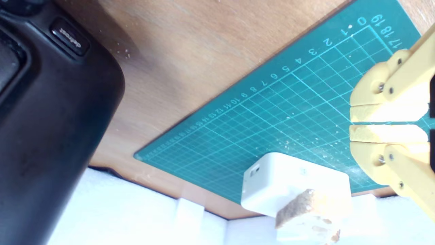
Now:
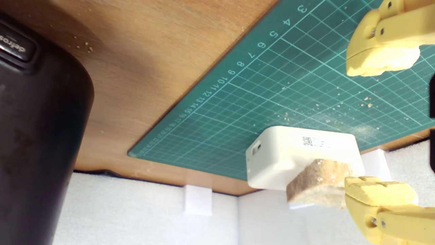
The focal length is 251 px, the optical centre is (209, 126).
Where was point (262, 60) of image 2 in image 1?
[273, 89]
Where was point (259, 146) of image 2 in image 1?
[257, 169]
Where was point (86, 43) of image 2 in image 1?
[126, 50]
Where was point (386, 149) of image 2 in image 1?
[378, 195]
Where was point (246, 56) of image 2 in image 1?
[259, 83]
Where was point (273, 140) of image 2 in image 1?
[271, 165]
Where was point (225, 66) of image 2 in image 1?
[239, 88]
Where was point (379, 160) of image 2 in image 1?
[369, 204]
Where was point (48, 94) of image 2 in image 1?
[91, 84]
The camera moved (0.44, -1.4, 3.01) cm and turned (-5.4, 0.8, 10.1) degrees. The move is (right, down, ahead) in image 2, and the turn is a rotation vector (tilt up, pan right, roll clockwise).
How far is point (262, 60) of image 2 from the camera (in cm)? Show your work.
In image 1: (273, 89)
Lens distortion: small
With the camera's turn undone = (273, 89) rotated by (5.4, -0.8, -10.1) degrees = (261, 54)
Shift in y = 54 - 60 = -6 px, too small to triangulate
Depth ≈ 25.2 cm
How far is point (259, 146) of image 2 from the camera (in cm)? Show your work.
In image 1: (257, 169)
Lens distortion: small
With the camera's turn undone = (257, 169) rotated by (5.4, -0.8, -10.1) degrees = (258, 136)
Shift in y = 136 - 146 = -10 px
Pixels from centre = 136 - 126 = 10 px
Depth = (focal length · move down - pixels from centre · move ahead) / shift = (251 · (-1.4) - 10 · 3.01) / (-10) = (-351.4 - 30.1) / (-10) = -381.5 / (-10) = 38.1 cm
